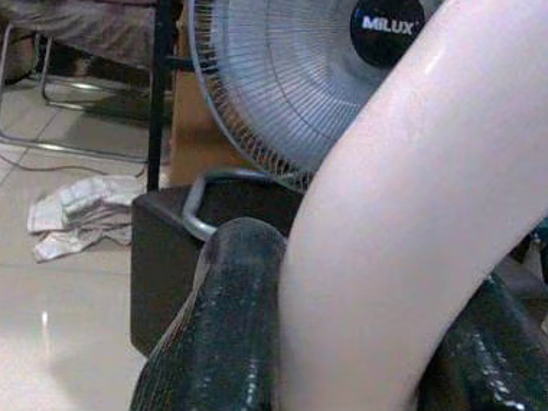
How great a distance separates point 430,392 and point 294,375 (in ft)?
0.053

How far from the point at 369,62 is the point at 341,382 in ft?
2.226

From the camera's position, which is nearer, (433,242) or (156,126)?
(433,242)

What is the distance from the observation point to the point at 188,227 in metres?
0.800

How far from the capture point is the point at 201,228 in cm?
78.3

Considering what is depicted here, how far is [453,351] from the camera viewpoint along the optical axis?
0.063 metres

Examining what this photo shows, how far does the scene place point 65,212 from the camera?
123.6 centimetres

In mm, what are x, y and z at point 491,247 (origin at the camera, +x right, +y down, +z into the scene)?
(23, 4, 62)

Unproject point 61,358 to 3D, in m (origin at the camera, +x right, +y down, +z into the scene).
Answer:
(-0.347, 0.250, 0.968)

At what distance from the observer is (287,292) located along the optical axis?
0.227 feet

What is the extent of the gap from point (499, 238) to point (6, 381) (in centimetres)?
99.2

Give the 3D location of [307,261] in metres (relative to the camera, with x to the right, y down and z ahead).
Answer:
(0.004, 0.006, 0.066)

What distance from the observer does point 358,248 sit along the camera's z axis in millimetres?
62

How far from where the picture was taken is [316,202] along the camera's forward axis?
0.070 meters

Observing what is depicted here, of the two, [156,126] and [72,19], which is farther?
[72,19]

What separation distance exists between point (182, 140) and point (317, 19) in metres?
0.563

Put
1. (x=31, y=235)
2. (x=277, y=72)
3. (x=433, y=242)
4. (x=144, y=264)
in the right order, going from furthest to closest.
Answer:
1. (x=31, y=235)
2. (x=144, y=264)
3. (x=277, y=72)
4. (x=433, y=242)

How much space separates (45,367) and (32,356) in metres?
0.033

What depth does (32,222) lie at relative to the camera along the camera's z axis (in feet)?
4.224

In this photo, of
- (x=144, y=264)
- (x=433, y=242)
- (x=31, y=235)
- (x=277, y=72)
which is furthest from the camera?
(x=31, y=235)

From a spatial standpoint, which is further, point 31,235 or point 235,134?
point 31,235

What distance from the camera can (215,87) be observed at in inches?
27.94
